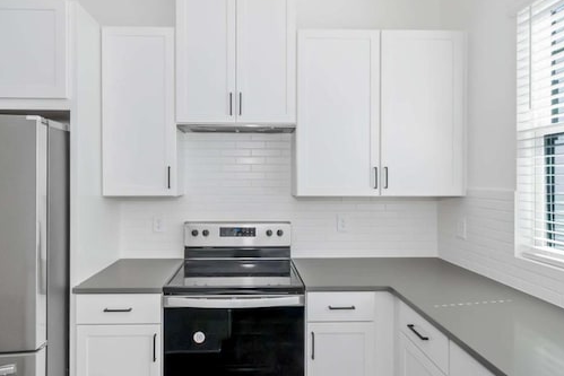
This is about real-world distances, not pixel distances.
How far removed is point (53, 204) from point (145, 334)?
768 mm

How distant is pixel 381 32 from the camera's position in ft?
7.94

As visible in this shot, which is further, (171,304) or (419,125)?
(419,125)

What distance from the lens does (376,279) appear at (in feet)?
7.30

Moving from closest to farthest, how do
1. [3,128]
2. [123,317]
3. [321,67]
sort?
[3,128]
[123,317]
[321,67]

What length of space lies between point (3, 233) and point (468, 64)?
258cm

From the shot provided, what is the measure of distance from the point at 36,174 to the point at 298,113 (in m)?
1.39

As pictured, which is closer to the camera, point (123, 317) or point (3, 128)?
point (3, 128)

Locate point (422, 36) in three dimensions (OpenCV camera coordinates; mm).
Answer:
(823, -894, 2446)

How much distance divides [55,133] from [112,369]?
1.18 meters

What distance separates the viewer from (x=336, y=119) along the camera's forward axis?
7.93 ft

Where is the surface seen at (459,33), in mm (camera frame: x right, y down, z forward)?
(1041, -913, 2456)

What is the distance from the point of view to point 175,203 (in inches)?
106

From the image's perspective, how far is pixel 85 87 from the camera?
207 cm

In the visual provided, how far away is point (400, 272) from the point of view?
7.81 ft

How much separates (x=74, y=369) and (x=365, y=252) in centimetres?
185

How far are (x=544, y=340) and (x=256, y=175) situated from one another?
1795 mm

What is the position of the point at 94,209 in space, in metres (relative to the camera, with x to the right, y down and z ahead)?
(-1.04, 0.12, 2.21)

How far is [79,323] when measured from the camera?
1.97 meters

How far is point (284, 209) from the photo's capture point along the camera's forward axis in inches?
109

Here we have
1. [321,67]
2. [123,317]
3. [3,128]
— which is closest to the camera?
[3,128]

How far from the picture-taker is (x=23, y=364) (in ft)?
5.62

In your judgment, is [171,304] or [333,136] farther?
[333,136]
